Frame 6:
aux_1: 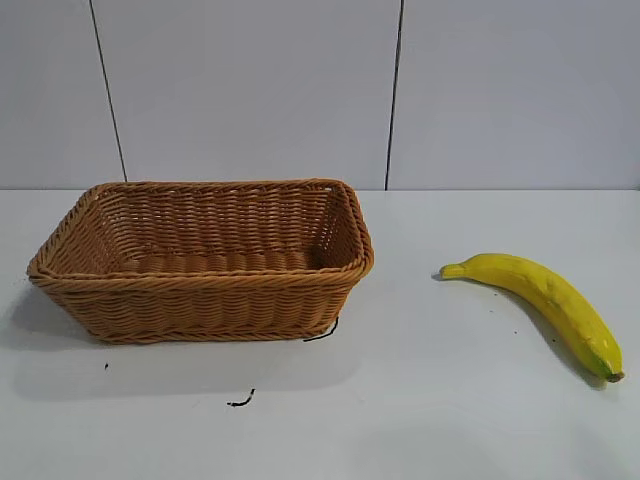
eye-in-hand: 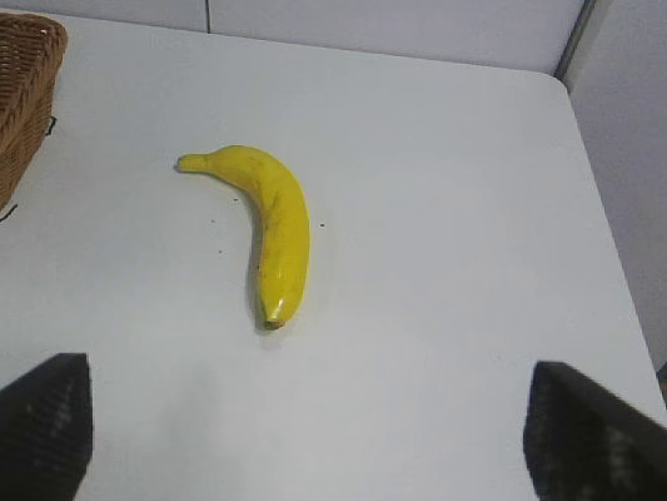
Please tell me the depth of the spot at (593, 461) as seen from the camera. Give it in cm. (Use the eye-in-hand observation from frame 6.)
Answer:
9.5 centimetres
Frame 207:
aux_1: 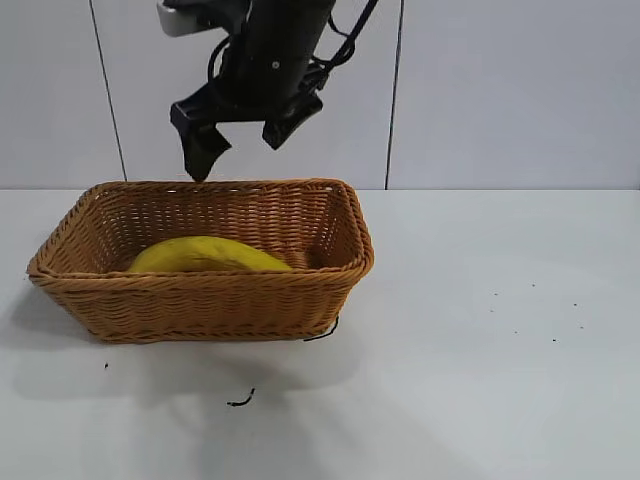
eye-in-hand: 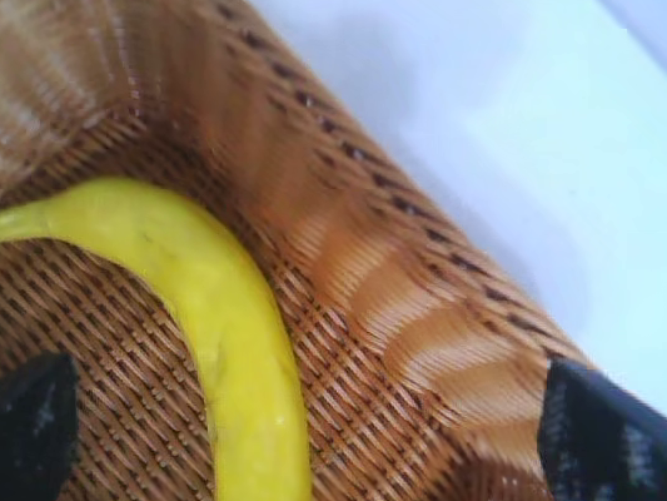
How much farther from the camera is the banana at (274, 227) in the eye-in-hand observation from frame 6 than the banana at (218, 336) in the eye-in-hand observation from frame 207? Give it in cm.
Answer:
24.4 centimetres
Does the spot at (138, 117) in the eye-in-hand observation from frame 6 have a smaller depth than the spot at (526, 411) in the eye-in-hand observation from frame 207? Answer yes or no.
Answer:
No
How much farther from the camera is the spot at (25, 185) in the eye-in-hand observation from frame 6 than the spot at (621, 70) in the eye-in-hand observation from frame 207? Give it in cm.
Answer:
22.1 centimetres
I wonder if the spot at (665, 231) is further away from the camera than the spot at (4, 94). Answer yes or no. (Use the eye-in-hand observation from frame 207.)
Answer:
Yes
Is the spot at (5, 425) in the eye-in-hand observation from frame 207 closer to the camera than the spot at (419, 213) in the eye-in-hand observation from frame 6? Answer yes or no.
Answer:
Yes
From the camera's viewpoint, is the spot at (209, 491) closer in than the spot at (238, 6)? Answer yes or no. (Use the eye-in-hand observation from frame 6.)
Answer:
Yes
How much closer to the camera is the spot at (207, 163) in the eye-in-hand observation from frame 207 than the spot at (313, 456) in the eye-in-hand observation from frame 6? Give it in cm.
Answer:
12.4 centimetres
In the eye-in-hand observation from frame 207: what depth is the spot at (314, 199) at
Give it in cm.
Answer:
21.6 centimetres
